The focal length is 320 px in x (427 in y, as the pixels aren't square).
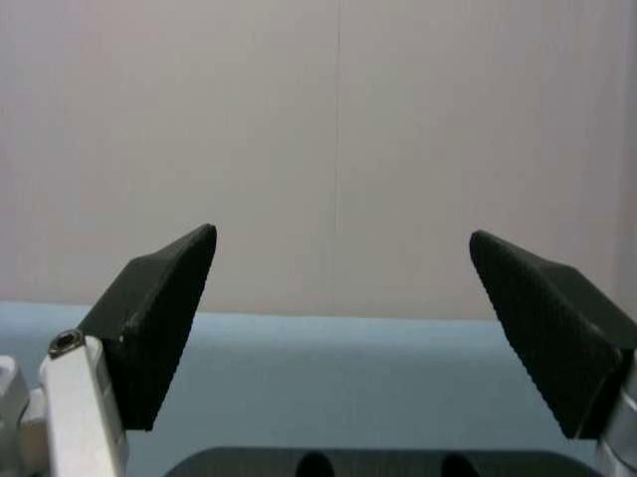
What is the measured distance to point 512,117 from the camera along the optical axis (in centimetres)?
50.0

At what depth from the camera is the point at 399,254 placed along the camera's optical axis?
530 millimetres

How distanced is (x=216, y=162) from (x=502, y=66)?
46.4cm

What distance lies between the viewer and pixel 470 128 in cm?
50.3

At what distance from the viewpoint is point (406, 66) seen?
49.8 centimetres

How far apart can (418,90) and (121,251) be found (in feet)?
1.731

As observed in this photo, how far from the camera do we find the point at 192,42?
1.661 feet

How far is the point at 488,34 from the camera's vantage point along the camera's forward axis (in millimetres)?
493

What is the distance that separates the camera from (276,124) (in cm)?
51.2

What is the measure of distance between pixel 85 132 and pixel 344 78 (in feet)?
1.417

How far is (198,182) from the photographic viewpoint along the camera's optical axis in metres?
0.527

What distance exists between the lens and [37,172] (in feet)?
1.770

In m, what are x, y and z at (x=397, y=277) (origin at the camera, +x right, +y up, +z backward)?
(0.136, -0.046, -0.535)

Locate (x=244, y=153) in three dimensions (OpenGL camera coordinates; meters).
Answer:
(-0.114, 0.106, -0.519)

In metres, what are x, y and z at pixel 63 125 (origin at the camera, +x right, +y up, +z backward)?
(-0.418, 0.144, -0.529)

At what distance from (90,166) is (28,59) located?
6.37 inches

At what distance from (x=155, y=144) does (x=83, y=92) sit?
0.135 m

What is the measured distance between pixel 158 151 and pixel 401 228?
407 mm
